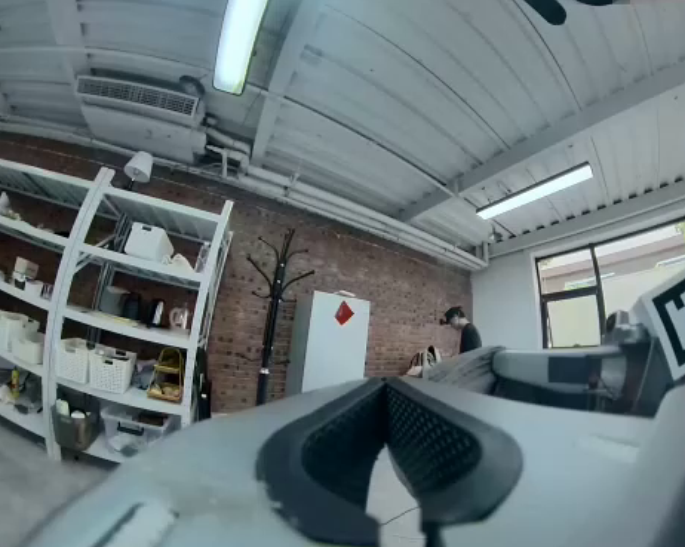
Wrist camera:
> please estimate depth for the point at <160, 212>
The distance between the camera and the point at <160, 212> comes out to 134 centimeters.
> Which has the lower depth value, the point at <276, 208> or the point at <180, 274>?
Out of the point at <276, 208> and the point at <180, 274>, closest to the camera is the point at <180, 274>.
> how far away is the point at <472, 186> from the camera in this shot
The depth at the point at <472, 186> is 190 centimeters.
